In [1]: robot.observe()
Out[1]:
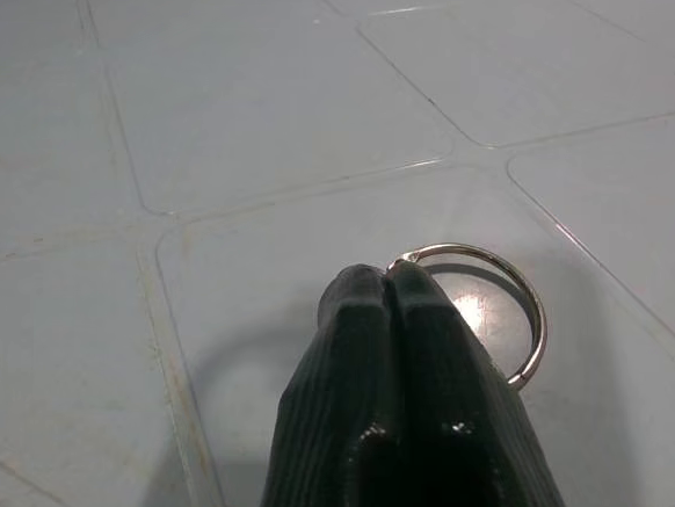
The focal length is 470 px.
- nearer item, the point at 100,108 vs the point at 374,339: point at 374,339
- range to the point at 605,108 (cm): 17.0
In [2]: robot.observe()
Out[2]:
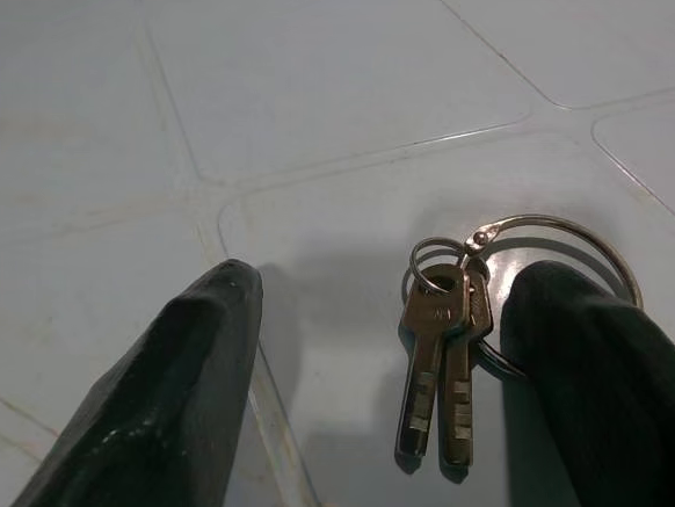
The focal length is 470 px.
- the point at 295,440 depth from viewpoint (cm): 9.1
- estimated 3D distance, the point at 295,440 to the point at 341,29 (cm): 14.6
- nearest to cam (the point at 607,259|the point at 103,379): point at 103,379
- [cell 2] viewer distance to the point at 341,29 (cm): 17.5
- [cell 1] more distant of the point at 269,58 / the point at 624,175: point at 269,58
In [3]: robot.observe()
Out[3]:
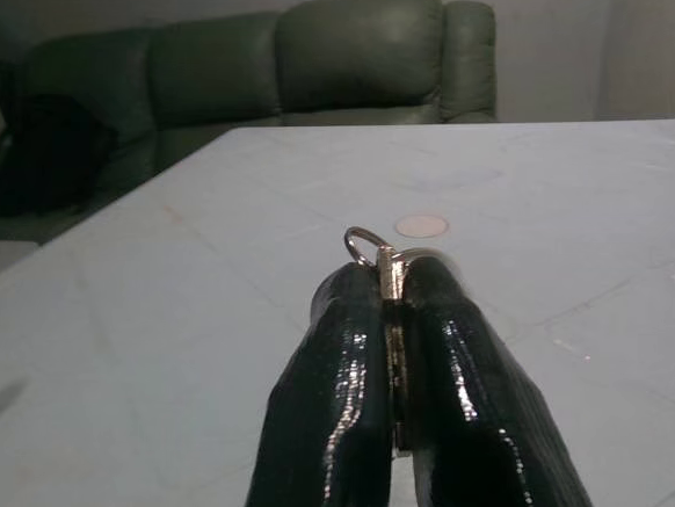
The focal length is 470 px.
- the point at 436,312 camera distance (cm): 7.2
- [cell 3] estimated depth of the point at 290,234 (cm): 44.3
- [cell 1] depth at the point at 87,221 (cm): 14.1
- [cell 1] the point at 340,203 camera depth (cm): 14.1
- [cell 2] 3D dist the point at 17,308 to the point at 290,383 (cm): 7.0
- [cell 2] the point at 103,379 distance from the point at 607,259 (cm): 10.8
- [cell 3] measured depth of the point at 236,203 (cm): 52.9
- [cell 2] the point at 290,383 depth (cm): 9.8
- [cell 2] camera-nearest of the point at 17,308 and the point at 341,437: point at 341,437
